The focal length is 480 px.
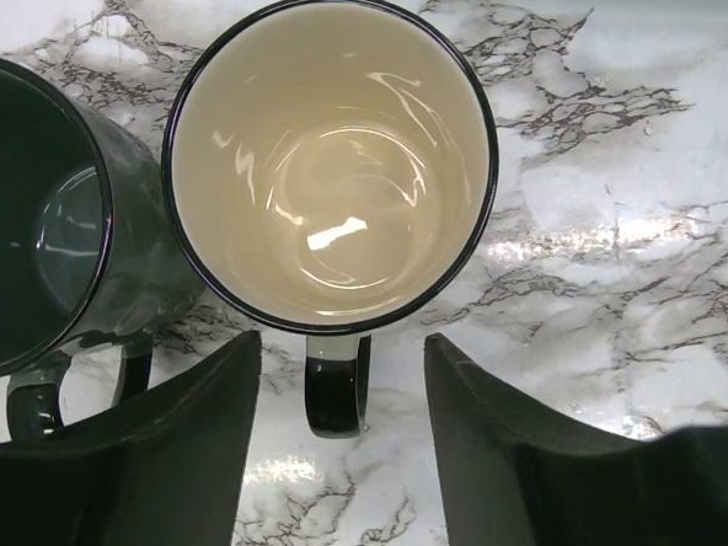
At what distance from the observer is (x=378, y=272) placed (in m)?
0.200

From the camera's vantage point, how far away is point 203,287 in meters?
0.209

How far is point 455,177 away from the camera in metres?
0.143

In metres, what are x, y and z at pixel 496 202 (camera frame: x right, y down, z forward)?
(0.057, -0.030, 0.208)

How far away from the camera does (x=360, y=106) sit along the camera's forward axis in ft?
0.520

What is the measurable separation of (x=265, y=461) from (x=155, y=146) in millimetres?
149

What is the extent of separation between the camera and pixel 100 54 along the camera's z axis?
22.1 cm

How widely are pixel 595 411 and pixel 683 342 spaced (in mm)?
47

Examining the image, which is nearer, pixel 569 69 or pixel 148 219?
pixel 148 219

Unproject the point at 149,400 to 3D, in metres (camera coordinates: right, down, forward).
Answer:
(-0.042, 0.025, 0.092)

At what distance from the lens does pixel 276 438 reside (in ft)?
0.688

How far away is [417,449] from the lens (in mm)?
206

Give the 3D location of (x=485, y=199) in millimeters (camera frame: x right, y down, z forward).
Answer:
(30, -18, 121)

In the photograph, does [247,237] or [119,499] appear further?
[247,237]

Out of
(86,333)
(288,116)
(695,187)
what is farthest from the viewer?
(695,187)

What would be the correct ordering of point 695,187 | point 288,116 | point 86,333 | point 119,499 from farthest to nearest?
point 695,187
point 288,116
point 86,333
point 119,499

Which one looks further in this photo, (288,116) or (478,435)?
(288,116)

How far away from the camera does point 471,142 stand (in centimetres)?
12.8

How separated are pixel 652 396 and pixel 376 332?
0.392ft

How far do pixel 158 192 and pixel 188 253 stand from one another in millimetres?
44

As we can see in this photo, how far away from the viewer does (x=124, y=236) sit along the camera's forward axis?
13.3cm

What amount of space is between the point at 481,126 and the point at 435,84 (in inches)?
0.81
